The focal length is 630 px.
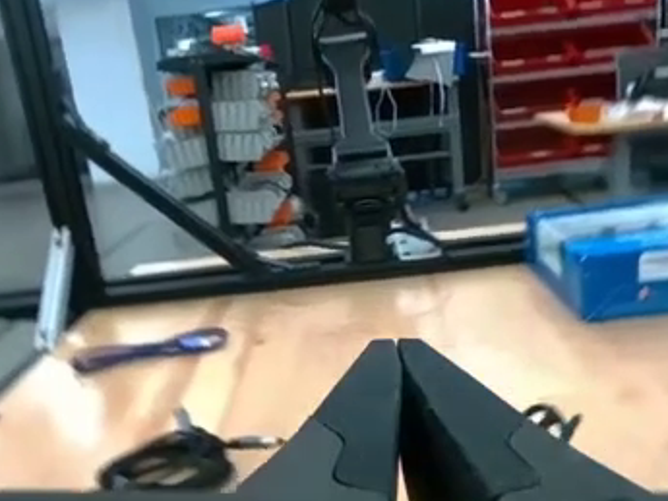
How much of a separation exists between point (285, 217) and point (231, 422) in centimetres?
291.9

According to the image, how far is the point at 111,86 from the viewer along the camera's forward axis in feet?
15.424

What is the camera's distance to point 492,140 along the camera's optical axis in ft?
13.876

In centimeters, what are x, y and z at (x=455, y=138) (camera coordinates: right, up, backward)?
(82.6, 76.1, -424.3)

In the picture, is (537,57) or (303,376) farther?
(537,57)

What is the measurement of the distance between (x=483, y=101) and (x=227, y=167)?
6.761 feet

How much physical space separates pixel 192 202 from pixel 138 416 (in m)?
2.499

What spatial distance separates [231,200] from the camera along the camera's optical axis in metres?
2.954

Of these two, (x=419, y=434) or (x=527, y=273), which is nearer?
(x=419, y=434)

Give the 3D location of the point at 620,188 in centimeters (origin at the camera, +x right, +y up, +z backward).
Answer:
(137.0, 29.6, -297.8)

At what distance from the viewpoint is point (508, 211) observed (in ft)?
13.182

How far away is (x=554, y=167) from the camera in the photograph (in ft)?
13.963

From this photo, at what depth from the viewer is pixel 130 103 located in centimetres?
474.8

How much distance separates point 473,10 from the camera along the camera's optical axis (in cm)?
408.5

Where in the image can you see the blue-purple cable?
(151,349)

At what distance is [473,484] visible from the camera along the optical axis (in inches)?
2.44

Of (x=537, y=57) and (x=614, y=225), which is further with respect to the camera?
(x=537, y=57)

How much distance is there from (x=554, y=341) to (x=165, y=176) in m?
2.625
